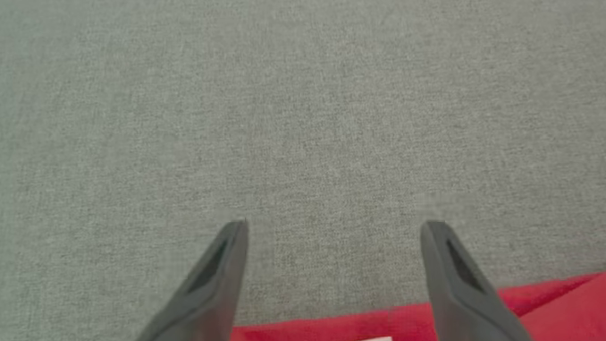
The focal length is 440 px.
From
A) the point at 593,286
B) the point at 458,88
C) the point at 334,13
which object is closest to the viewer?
the point at 593,286

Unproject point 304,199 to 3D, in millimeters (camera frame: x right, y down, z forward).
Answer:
(0, 13, 193)

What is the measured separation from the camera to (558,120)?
0.652 ft

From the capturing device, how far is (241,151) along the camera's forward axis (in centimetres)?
20.8

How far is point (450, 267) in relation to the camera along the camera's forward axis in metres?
0.08

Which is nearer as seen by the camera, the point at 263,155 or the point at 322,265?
the point at 322,265

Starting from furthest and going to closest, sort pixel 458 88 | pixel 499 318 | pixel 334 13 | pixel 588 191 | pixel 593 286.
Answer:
pixel 334 13 > pixel 458 88 > pixel 588 191 > pixel 593 286 > pixel 499 318

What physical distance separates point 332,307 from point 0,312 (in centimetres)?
14.0

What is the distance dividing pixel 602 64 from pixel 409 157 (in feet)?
0.38

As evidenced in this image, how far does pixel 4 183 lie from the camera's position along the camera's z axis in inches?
8.55

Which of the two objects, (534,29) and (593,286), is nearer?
(593,286)

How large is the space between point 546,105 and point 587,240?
6.8 cm

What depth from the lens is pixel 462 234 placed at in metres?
0.18

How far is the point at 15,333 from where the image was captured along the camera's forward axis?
0.598ft

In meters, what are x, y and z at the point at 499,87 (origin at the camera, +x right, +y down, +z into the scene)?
(0.095, -0.041, 0.211)

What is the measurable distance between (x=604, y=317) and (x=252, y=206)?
0.14 m

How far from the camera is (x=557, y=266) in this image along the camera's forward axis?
16.8cm

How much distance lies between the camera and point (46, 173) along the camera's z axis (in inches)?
8.52

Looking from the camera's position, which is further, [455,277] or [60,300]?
[60,300]

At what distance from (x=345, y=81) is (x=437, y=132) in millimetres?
52

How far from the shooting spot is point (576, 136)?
0.19m

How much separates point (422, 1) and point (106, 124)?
0.595 ft

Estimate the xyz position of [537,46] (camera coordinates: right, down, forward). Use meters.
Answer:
(0.121, -0.064, 0.222)
